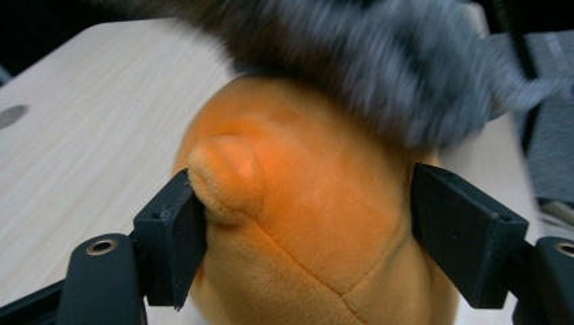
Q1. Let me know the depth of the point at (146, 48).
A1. 40.9 cm

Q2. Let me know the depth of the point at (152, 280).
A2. 6.6 cm

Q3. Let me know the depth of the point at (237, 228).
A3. 7.6 cm

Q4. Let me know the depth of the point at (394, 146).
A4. 9.3 cm

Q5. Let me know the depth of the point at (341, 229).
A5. 7.8 cm

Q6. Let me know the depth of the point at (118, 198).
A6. 23.0 cm

